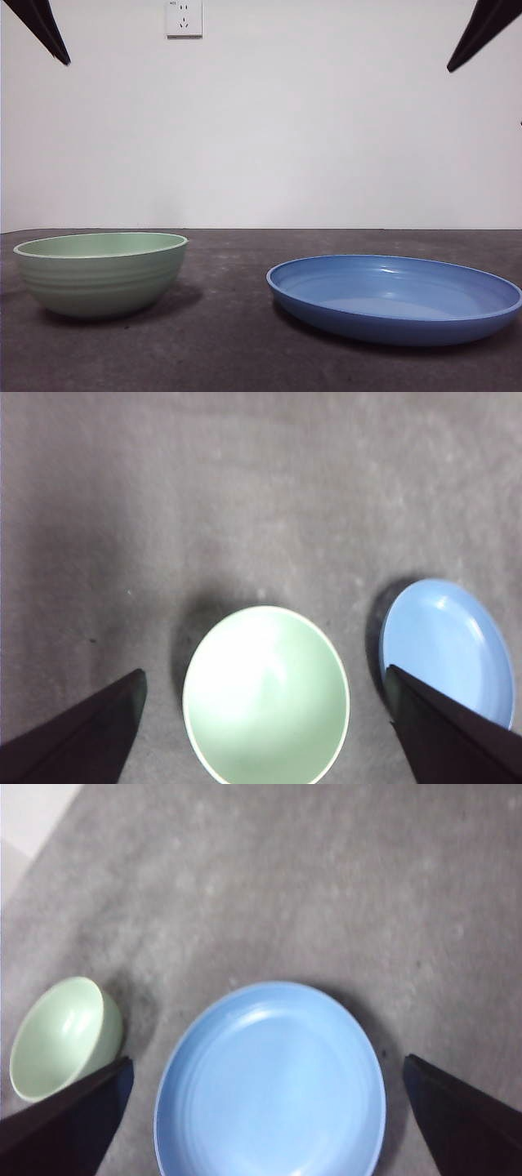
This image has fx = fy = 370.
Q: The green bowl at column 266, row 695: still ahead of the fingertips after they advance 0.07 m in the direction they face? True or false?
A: True
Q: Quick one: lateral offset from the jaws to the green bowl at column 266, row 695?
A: Left: 0.002 m
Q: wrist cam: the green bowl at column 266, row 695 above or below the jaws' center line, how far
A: Down: 0.136 m
